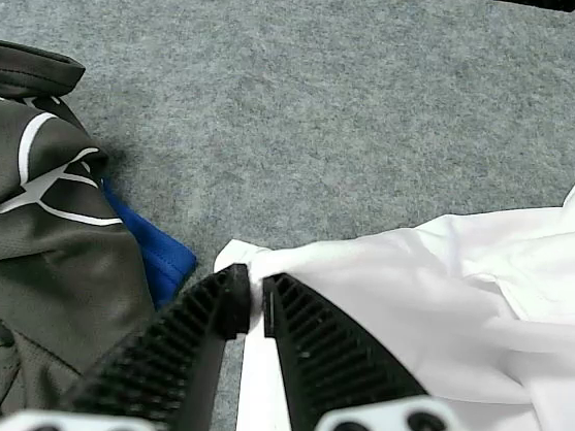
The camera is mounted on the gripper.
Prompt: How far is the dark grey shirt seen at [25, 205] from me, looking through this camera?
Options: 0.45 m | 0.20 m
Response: 0.20 m

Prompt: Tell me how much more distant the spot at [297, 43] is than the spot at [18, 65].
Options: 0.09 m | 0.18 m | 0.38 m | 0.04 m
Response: 0.09 m

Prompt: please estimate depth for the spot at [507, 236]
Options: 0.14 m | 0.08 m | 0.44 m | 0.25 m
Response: 0.25 m

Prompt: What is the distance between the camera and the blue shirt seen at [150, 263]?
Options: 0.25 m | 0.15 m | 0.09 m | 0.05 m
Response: 0.25 m

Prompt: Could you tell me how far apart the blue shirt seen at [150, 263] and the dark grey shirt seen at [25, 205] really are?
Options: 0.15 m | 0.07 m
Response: 0.07 m

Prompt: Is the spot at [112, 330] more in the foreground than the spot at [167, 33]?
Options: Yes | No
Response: Yes

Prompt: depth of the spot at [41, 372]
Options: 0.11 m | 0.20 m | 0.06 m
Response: 0.20 m

